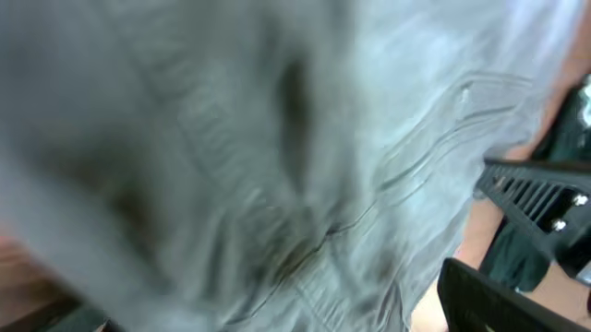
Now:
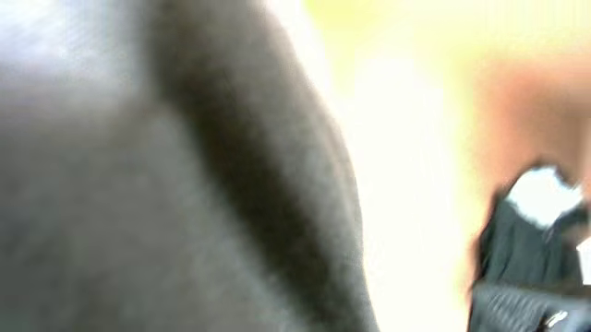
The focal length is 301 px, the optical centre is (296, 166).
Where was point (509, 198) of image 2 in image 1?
[580, 98]
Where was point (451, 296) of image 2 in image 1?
[490, 221]
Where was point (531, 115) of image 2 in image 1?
out of view
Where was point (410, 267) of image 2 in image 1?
[472, 197]
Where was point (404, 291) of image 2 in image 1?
[457, 228]
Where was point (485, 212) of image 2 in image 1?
[552, 116]
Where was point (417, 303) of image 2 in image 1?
[463, 237]
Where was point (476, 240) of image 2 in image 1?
[532, 152]
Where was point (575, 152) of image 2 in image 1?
out of view
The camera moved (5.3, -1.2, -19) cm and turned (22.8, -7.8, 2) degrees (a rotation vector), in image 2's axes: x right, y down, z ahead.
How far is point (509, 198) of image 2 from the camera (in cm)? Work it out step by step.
Same point in image 1: (580, 98)
Lens distortion: small
Corrected for the turn = (580, 98) rotated by (-22.8, 7.8, -2) degrees = (662, 206)
Parallax in x = 662 - 509 = 153 px
Pixels from centre = 662 - 296 = 366 px
Depth = (focal length * move right - pixels from centre * move ahead) / parallax = (301 * 5.3 - 366 * (-19)) / 153 = (1595.3 - (-6954)) / 153 = 8549.3 / 153 = 55.9 cm
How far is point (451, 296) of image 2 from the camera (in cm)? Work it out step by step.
Same point in image 1: (490, 221)
Lens distortion: small
Corrected for the turn = (490, 221) rotated by (-22.8, 7.8, -2) degrees = (604, 369)
Parallax in x = 604 - 451 = 153 px
Pixels from centre = 604 - 296 = 308 px
Depth = (focal length * move right - pixels from centre * move ahead) / parallax = (301 * 5.3 - 308 * (-19)) / 153 = (1595.3 - (-5852)) / 153 = 7447.3 / 153 = 48.7 cm
